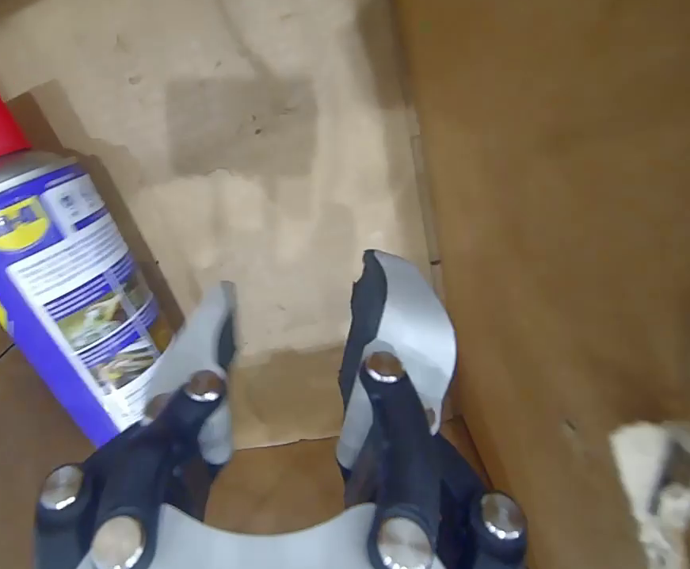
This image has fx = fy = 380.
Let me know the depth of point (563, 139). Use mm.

Around 70 mm.

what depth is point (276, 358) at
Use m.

Around 0.224 m.

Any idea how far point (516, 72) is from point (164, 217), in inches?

Around 6.4 in.

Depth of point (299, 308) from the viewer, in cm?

Around 20.9 cm.

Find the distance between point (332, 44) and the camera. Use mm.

Around 154 mm.

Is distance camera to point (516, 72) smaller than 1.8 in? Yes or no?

No.

